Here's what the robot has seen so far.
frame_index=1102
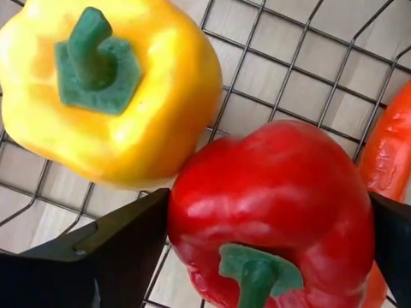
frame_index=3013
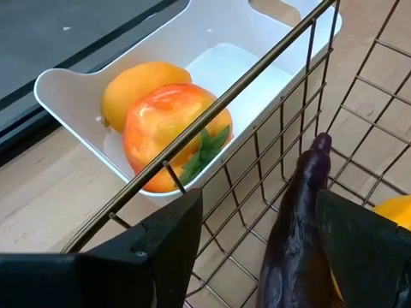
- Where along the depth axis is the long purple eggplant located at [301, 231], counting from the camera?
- about 149 mm
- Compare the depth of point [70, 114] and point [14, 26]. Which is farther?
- point [14, 26]
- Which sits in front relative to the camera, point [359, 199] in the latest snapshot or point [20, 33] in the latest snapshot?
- point [359, 199] in the latest snapshot
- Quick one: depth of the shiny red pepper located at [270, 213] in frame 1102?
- about 76 mm
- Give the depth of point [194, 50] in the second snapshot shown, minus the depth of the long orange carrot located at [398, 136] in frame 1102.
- 164 mm
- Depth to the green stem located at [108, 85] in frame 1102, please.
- about 93 mm
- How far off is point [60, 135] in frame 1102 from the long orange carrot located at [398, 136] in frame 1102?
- about 156 mm
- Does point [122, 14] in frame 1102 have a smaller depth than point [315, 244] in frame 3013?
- yes
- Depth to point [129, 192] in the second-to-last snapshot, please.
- about 173 mm
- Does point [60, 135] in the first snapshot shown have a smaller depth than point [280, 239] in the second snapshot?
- yes
